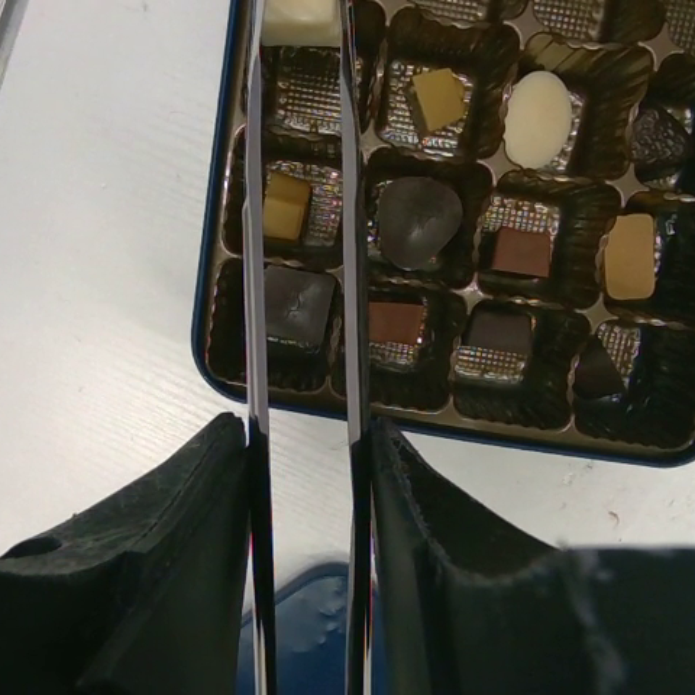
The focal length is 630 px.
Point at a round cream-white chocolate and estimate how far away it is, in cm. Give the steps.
Position in the image: (537, 107)
Edges: (534, 168), (543, 72)
Size in the image = sqrt((543 - 534)^2 + (168 - 72)^2) = 96 px
Real size: about 3.6 cm
Distance from the camera = focal length * real size / size in the image = 630 * 3.6 / 96 = 23.6 cm
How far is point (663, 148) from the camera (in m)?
0.227
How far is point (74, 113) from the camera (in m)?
0.253
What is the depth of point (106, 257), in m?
0.263
